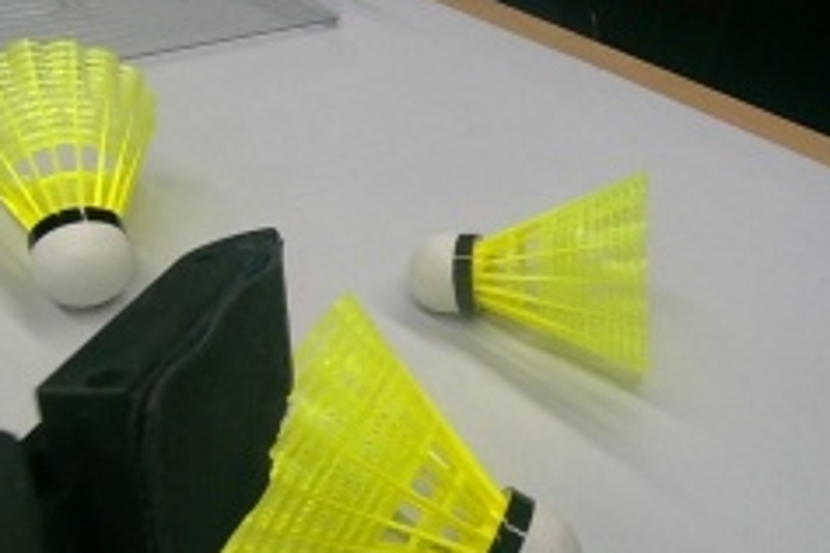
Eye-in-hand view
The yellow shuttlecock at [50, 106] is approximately 5.6 centimetres in width.
